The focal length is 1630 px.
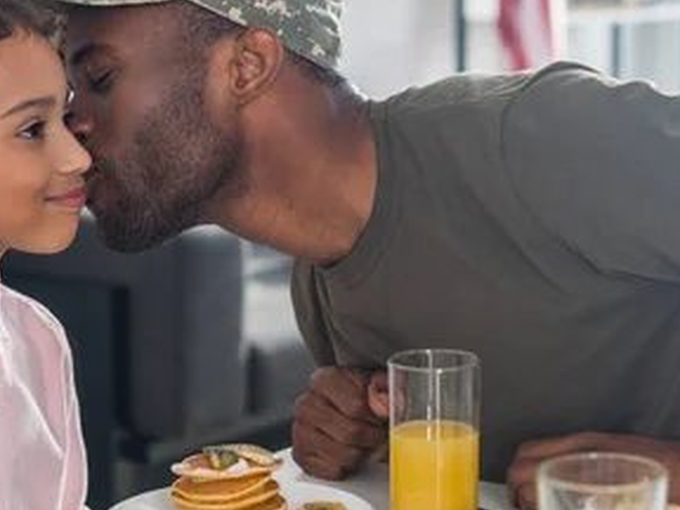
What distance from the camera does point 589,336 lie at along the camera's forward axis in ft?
4.92

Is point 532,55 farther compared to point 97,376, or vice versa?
point 532,55

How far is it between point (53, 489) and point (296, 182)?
0.39 metres

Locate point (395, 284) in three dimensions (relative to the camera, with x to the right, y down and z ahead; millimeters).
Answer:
(52, 28, 1543)

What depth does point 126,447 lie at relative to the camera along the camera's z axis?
128 inches

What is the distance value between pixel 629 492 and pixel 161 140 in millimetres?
777

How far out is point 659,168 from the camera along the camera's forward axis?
1409mm

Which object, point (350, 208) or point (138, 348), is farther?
point (138, 348)

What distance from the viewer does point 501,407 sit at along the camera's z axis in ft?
5.02

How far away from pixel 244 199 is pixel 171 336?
1541mm

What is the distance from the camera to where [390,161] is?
1559 mm

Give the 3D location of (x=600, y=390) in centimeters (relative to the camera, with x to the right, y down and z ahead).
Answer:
(24, 13, 151)

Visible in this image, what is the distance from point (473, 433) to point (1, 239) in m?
0.54

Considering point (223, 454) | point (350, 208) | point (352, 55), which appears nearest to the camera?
point (223, 454)

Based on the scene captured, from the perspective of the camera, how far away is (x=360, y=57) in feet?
16.2

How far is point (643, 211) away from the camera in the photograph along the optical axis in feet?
4.64

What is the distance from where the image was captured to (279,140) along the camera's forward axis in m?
1.63

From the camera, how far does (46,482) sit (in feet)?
5.32

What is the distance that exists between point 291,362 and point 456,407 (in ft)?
7.13

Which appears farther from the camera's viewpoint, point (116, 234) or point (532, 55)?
point (532, 55)

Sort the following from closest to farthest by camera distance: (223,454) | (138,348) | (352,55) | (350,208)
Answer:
(223,454), (350,208), (138,348), (352,55)

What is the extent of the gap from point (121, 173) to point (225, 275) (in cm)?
161

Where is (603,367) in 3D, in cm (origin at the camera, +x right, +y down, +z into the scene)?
(24, 10, 151)
